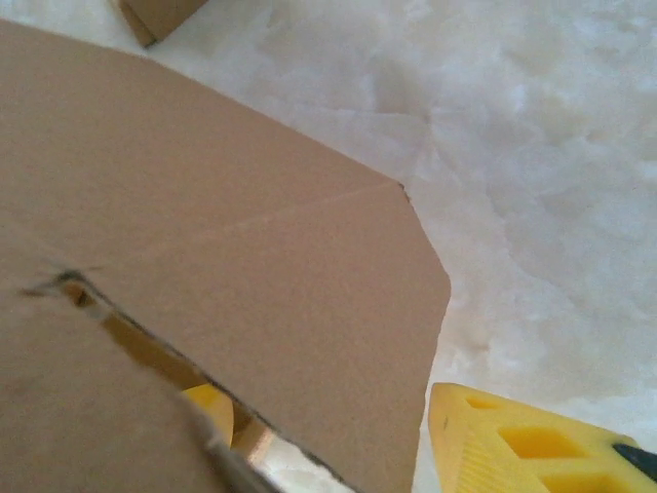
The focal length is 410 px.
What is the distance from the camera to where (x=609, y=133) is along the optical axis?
21.5 cm

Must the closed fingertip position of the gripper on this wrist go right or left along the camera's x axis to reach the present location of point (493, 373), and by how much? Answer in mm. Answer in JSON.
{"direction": "right", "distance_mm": 82}

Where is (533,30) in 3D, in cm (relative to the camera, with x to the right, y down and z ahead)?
(11.9, -12.8, 23.2)

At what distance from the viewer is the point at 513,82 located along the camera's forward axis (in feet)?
0.748

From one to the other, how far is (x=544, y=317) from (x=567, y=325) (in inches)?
0.43

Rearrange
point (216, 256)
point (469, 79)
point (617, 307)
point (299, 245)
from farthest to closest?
point (469, 79), point (617, 307), point (299, 245), point (216, 256)

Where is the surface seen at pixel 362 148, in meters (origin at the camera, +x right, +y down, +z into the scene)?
(0.020, -0.059, 0.233)

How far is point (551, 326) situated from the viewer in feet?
0.660

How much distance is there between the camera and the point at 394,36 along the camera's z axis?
0.244 meters

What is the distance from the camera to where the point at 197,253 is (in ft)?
0.310

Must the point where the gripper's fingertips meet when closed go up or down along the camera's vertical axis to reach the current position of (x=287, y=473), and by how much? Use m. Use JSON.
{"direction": "down", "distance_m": 0.079}

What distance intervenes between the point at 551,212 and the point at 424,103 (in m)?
0.093

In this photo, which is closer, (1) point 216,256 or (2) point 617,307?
(1) point 216,256

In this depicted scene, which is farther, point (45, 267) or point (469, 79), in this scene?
point (469, 79)

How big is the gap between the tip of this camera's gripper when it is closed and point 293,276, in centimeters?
3.3

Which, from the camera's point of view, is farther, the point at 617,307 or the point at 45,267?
the point at 617,307

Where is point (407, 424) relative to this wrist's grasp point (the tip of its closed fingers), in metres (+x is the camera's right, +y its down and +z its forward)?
(0.018, 0.005, 0.001)

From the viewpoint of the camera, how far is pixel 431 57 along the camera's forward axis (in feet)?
0.782

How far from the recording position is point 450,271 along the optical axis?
213 mm

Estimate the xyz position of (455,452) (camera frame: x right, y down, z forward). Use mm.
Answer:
(24, 39, 77)

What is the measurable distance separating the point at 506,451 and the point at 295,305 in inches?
2.13

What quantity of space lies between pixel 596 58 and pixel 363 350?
0.229 metres

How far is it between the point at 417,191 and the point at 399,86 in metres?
0.066

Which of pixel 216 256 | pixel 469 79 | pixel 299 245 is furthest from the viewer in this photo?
pixel 469 79

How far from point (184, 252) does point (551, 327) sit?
0.185 m

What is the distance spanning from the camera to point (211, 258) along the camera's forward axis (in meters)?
0.095

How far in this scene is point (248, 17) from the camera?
0.860 ft
